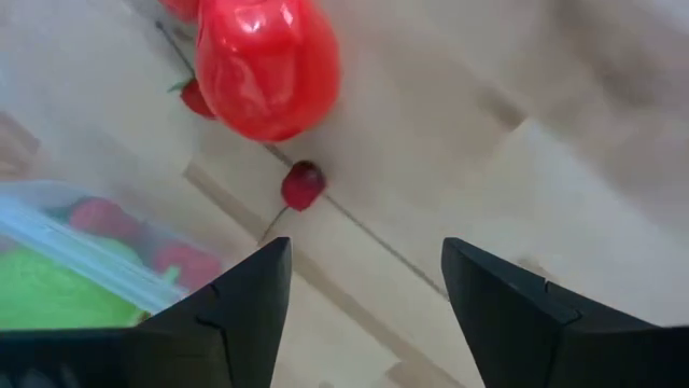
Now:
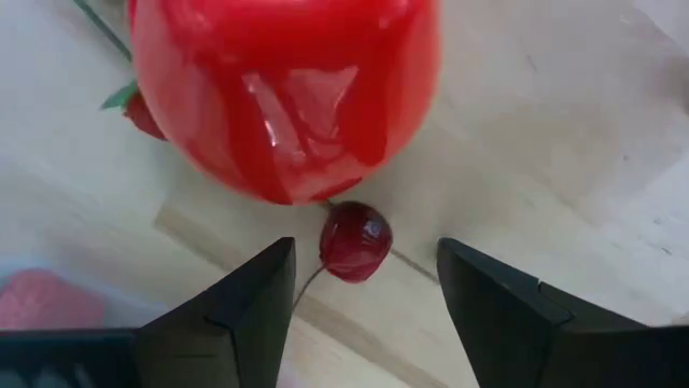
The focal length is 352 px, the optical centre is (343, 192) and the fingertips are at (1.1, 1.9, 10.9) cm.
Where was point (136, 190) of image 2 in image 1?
[174, 150]
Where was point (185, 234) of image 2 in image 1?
[202, 183]
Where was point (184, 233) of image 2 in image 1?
[201, 182]
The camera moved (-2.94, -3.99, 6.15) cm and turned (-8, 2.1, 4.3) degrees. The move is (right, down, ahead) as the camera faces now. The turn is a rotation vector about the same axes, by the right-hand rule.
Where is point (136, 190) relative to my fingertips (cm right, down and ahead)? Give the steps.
Same point in image 1: (174, 150)
Lens distortion: small
Corrected for the turn = (174, 150) rotated by (8, -2.1, -4.3) degrees = (149, 112)
Parallax in y = 112 - 190 = -78 px
Pixels from centre = 112 - 192 = -80 px
Depth = (focal length * move down - pixels from centre * move ahead) / parallax = (352 * (-3.99) - (-80) * 6.15) / (-78) = (-1404.48 - (-492)) / (-78) = -912.48 / (-78) = 11.7 cm
Right of the camera = (x - centre x) * depth / focal length = (136 - 343) * 11.7 / 352 = -6.9 cm
Down from the camera = (y - centre y) * depth / focal length = (190 - 192) * 11.7 / 352 = -0.1 cm
Offset = (right, down, depth) - fingertips = (-6.9, -0.1, 11.7) - (1.1, 1.9, 10.9) = (-8.0, -2.0, 0.8) cm
Would closing now pinch that exact spot? no
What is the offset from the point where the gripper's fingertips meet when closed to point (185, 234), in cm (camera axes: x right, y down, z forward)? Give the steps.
Same point in image 1: (202, 183)
Lens distortion: small
Corrected for the turn = (202, 183) rotated by (8, -2.1, -4.3) degrees = (183, 144)
Parallax in y = 144 - 234 = -90 px
Pixels from centre = 144 - 192 = -48 px
Depth = (focal length * move down - pixels from centre * move ahead) / parallax = (352 * (-3.99) - (-48) * 6.15) / (-90) = (-1404.48 - (-295.2)) / (-90) = -1109.28 / (-90) = 12.3 cm
Right of the camera = (x - centre x) * depth / focal length = (185 - 343) * 12.3 / 352 = -5.5 cm
Down from the camera = (y - centre y) * depth / focal length = (234 - 192) * 12.3 / 352 = 1.5 cm
Offset = (right, down, depth) - fingertips = (-5.5, 1.5, 12.3) - (1.1, 1.9, 10.9) = (-6.6, -0.4, 1.4) cm
Would closing now pinch that exact spot? no
